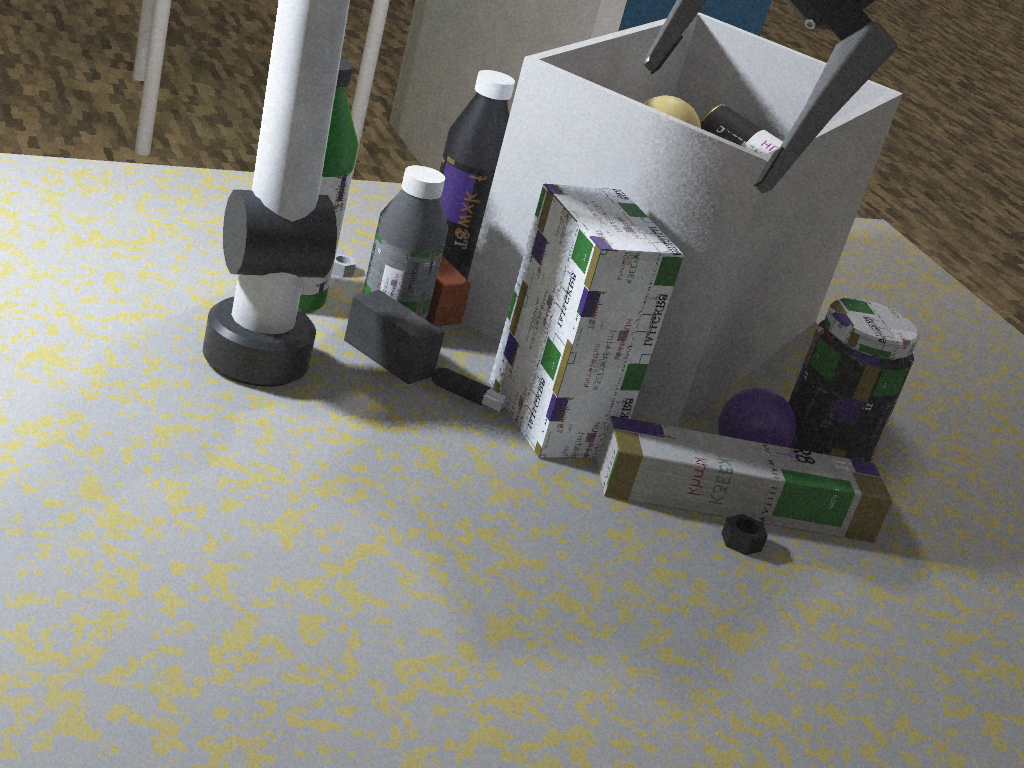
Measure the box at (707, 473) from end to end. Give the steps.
Actual size ≈ 20.4 cm
Opposite edges: (599, 454), (889, 506)
Size in pixels = √((889 - 599)² + (506 - 454)²) = 295 px
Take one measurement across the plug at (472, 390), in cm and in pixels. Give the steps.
Actual size ≈ 5.8 cm
Opposite edges: (433, 373), (505, 405)
Size in pixels = √((505 - 433)² + (405 - 373)²) = 79 px
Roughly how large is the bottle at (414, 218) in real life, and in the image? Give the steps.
Actual size ≈ 10.1 cm
Opposite edges: (395, 299), (427, 167)
Size in pixels = √((427 - 395)² + (299 - 167)²) = 136 px
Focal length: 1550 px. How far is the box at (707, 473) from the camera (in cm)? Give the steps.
Distance = focal length · actual size / size in pixels = 1550 · 20.4 / 295 = 107.2 cm
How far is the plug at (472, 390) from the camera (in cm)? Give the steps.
Distance = focal length · actual size / size in pixels = 1550 · 5.8 / 79 = 113.8 cm
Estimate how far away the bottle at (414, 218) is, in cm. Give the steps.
Distance = focal length · actual size / size in pixels = 1550 · 10.1 / 136 = 115.1 cm
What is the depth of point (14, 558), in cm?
84.8
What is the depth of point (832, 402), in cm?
112.9
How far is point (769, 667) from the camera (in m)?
0.930
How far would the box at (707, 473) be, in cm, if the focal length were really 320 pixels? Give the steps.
Distance = focal length · actual size / size in pixels = 320 · 20.4 / 295 = 22.1 cm
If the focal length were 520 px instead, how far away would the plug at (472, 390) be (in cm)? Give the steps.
Distance = focal length · actual size / size in pixels = 520 · 5.8 / 79 = 38.2 cm
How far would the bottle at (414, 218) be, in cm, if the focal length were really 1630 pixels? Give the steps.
Distance = focal length · actual size / size in pixels = 1630 · 10.1 / 136 = 121.1 cm
